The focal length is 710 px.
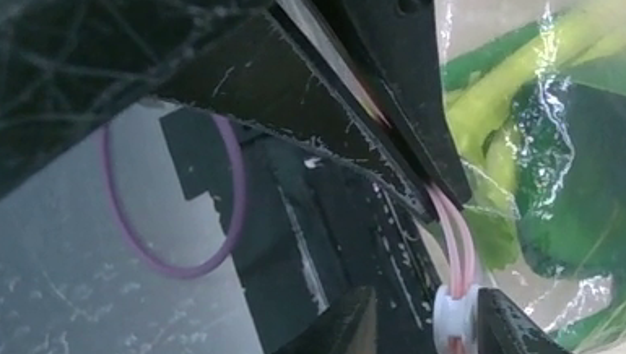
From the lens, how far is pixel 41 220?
0.552 metres

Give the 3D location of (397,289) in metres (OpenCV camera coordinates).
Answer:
(0.055, 0.071, 0.449)

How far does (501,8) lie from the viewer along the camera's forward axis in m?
0.214

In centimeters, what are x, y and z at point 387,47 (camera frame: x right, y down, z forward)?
(1.4, -2.3, 12.4)

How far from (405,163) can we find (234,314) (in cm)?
34.4

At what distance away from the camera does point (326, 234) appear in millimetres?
471

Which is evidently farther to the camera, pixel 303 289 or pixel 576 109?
pixel 303 289

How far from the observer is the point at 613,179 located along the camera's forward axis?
20.5 cm

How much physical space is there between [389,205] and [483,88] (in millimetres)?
258

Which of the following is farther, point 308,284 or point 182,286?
point 182,286

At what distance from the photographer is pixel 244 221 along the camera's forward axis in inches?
19.31

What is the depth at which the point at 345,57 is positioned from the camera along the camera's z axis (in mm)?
130

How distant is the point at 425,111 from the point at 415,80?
0.034ft

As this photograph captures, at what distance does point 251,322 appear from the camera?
478mm

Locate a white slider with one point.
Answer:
(452, 320)

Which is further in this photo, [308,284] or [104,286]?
[104,286]

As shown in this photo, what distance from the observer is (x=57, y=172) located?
555 mm

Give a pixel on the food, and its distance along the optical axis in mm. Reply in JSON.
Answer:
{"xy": [612, 184], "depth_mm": 204}
